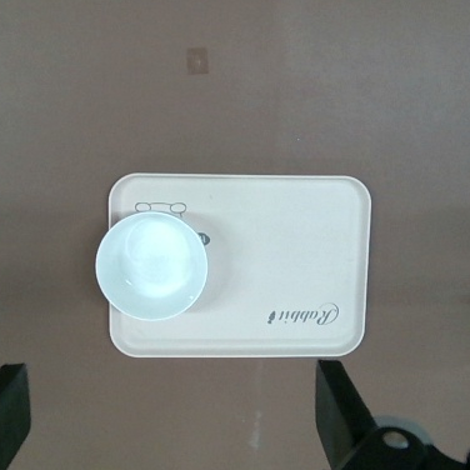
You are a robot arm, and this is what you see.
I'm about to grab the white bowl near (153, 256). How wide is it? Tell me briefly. Looks like 11.8 centimetres.
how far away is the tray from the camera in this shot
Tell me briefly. Looks like 57.5 centimetres.
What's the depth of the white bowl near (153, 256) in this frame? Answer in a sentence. The depth is 55.6 centimetres.
